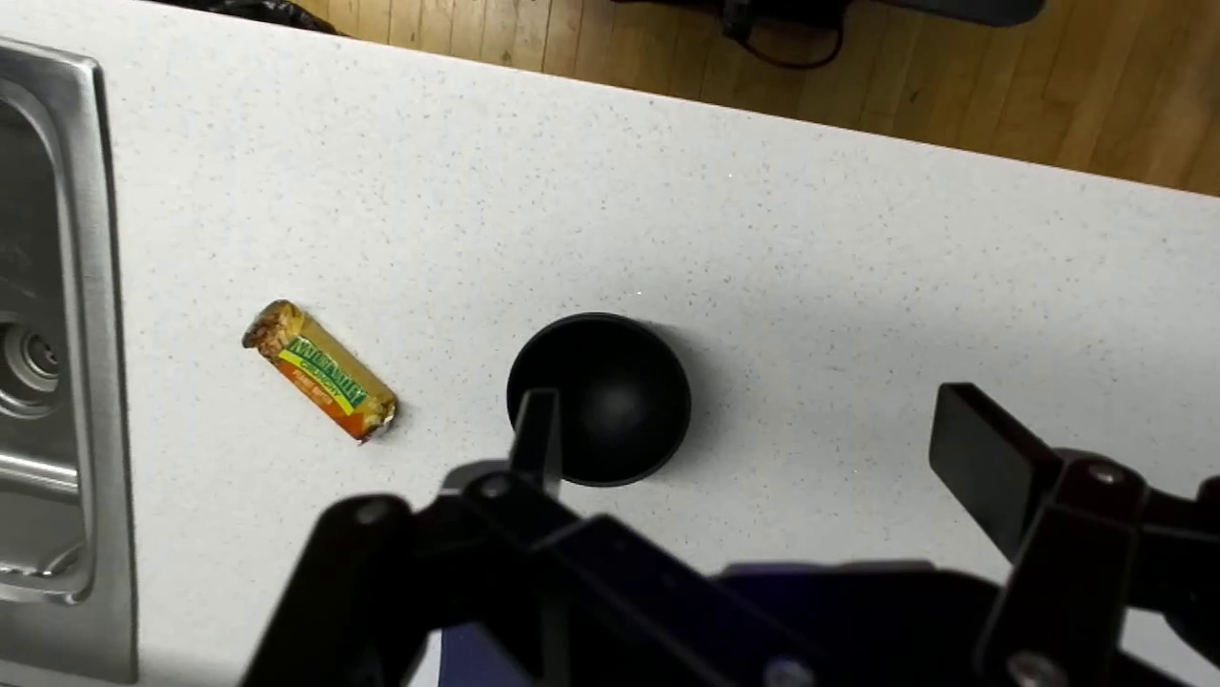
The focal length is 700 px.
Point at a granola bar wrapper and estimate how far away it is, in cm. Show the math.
Location: (324, 370)
Opposite edges: (258, 316), (388, 424)
Apparent span = sqrt((388 - 258)^2 + (424 - 316)^2) = 169 px
Physical span ≈ 12.1 cm
Depth = focal length * physical span / apparent span = 700 * 12.1 / 169 = 50.1 cm
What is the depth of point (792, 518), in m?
0.53
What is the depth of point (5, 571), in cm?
62.3
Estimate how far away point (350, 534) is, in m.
0.10
